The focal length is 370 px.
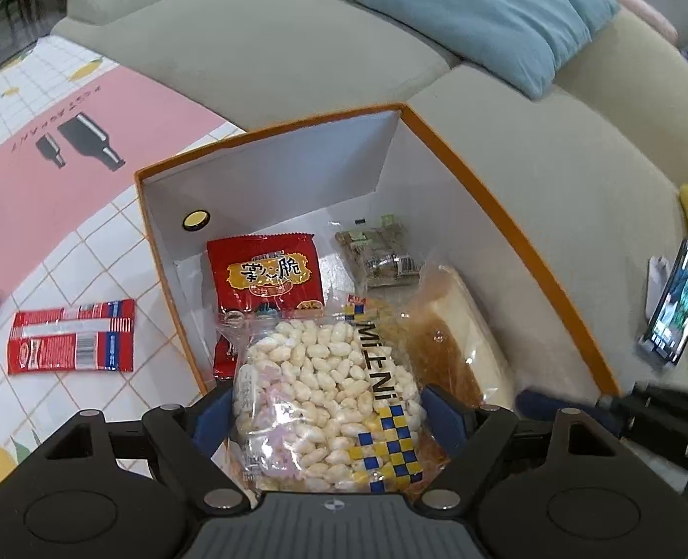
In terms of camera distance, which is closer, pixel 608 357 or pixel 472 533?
pixel 472 533

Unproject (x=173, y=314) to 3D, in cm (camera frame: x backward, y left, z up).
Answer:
(-16.7, 8.3, -1.6)

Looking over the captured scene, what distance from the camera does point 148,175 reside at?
0.663 ft

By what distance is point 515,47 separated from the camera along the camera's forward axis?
0.484m

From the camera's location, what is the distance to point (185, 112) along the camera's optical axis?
396 mm

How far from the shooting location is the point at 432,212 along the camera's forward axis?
297 millimetres

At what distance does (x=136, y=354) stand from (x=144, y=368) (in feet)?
0.047

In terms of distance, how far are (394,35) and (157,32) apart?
17.08 inches

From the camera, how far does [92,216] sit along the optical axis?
0.307 m

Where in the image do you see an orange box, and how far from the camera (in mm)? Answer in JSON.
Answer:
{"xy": [494, 208], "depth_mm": 235}

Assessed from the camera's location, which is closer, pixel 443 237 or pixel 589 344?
pixel 589 344

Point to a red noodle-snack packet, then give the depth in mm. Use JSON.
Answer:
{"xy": [264, 274], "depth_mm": 272}

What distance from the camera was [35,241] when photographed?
11.14 inches

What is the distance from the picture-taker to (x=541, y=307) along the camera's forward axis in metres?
0.225

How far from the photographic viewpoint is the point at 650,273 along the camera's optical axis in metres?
0.373

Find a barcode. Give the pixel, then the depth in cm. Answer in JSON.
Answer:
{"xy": [86, 351], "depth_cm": 23.9}

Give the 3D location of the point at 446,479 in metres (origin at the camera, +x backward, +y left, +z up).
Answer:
(-0.065, -0.021, -0.040)

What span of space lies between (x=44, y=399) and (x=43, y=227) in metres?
0.185

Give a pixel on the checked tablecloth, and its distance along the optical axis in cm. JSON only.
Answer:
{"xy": [98, 249], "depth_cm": 29.1}

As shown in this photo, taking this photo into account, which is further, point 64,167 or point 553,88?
point 553,88

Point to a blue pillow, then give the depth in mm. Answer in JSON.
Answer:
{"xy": [480, 21], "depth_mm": 494}

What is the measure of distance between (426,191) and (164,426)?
263mm

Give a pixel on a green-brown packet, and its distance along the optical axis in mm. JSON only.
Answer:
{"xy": [381, 254], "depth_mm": 303}
